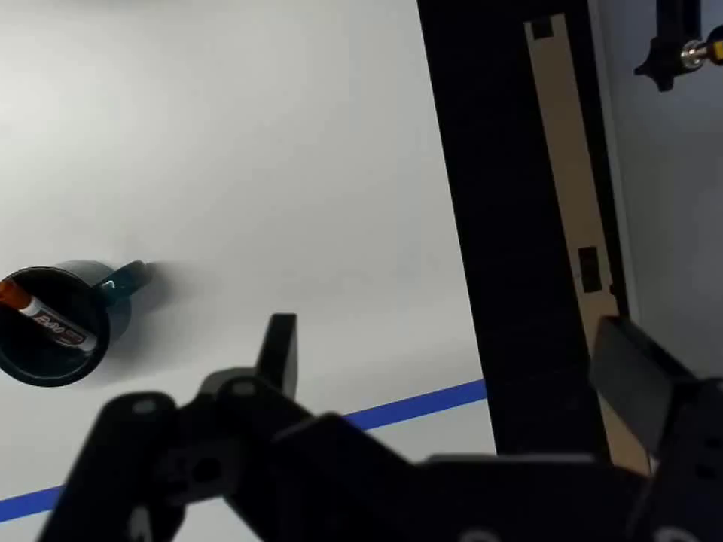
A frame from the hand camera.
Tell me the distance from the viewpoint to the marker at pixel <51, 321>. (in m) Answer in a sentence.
The z-distance from the camera to the marker at pixel <51, 321> is 0.472 m.

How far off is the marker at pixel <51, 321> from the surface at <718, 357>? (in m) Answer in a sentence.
A straight line from the surface at <718, 357> to the marker at pixel <51, 321> would be 1.289 m long.

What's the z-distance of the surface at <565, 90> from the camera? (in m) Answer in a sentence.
From the viewpoint of this photo, the surface at <565, 90> is 1.436 m away.

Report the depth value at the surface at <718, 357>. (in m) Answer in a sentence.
The distance from the camera to the surface at <718, 357> is 1.224 m.

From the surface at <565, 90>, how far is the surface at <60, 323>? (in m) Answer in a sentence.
The distance from the surface at <565, 90> to the surface at <60, 323> is 1.338 m.

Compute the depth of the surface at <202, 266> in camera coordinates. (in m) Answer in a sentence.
Along the camera's viewing axis, the surface at <202, 266> is 0.556 m out.

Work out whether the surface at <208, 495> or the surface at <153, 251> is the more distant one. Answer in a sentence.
In terms of distance to the camera, between the surface at <208, 495> and the surface at <153, 251> the larger belongs to the surface at <153, 251>.

